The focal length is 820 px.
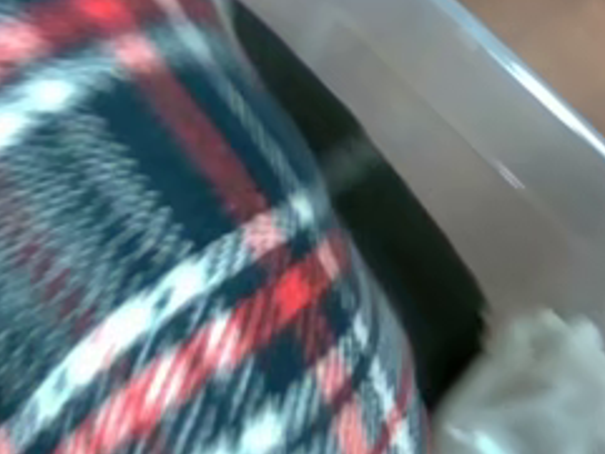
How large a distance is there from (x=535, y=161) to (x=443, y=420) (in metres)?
0.100

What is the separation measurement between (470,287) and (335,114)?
3.58 inches

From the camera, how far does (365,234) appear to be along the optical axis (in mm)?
316

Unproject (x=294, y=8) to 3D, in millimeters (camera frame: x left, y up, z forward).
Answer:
(3, 89, 340)

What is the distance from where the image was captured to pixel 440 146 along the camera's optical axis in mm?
326

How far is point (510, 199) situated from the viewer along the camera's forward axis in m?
0.318

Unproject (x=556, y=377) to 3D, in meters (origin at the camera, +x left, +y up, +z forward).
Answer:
(-0.092, -0.055, 0.295)

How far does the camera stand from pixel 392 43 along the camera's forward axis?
31.6 cm

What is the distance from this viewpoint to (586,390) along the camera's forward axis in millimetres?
294

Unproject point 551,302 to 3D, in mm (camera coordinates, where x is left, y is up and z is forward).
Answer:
(-102, -31, 336)

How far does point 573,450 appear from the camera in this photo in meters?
0.289

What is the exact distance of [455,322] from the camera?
31.8 cm

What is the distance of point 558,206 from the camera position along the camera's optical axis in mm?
306

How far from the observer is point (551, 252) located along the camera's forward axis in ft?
1.048

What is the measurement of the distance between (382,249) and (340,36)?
3.43 inches

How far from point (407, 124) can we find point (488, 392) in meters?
0.110

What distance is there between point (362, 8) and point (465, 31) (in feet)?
0.148
